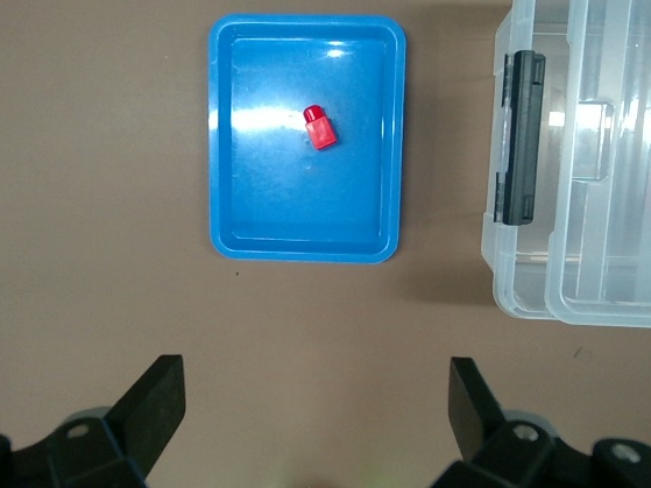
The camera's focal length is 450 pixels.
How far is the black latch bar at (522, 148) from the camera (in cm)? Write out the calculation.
Physical size: about 17.7 cm
Edge pixels: (517, 225), (529, 50)
Size in the image = sqrt((529 - 517)^2 + (225 - 50)^2) = 175 px
Depth = focal length * physical size / size in the image = 450 * 17.7 / 175 = 45.5 cm
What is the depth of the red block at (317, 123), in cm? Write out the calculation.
Physical size: about 5.8 cm
Edge pixels: (311, 107), (327, 147)
Size in the image = sqrt((327 - 311)^2 + (147 - 107)^2) = 43 px
Depth = focal length * physical size / size in the image = 450 * 5.8 / 43 = 60.7 cm
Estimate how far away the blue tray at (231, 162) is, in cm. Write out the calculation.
Physical size: about 32.8 cm
Edge pixels: (308, 16), (308, 261)
Size in the image = 261 - 16 = 245 px
Depth = focal length * physical size / size in the image = 450 * 32.8 / 245 = 60.2 cm
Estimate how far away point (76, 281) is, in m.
0.676
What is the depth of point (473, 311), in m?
0.664
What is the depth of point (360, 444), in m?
0.695
